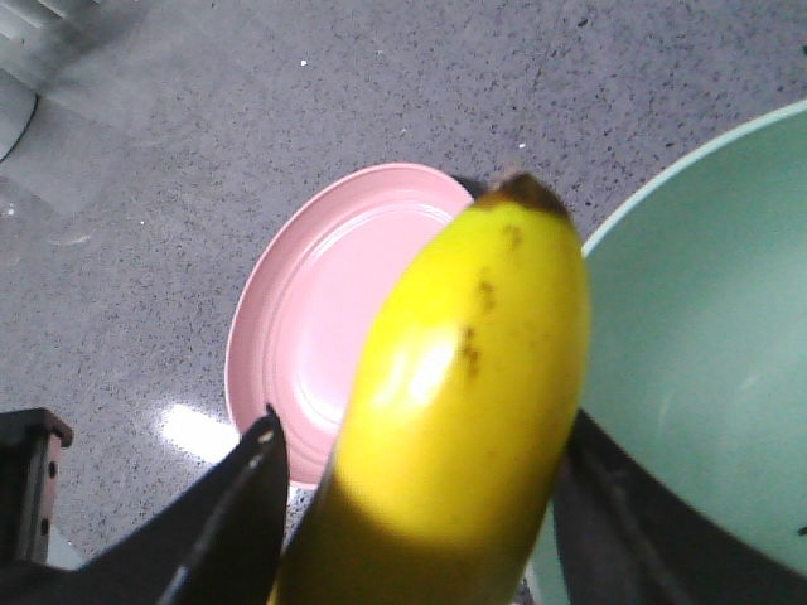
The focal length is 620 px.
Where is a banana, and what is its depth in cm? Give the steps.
Pixel: (424, 516)
Edge pixels: (357, 373), (561, 452)
Size in the image = √((561 - 357)² + (452 - 373)²) = 219 px
Real size ≈ 3.3 cm
Depth = focal length × real size / size in the image = 620 × 3.3 / 219 = 9.3 cm
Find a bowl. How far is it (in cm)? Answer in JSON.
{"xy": [696, 390], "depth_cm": 23.2}
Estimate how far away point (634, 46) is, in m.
0.350
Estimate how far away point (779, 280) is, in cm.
21.9
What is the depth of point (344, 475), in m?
0.093
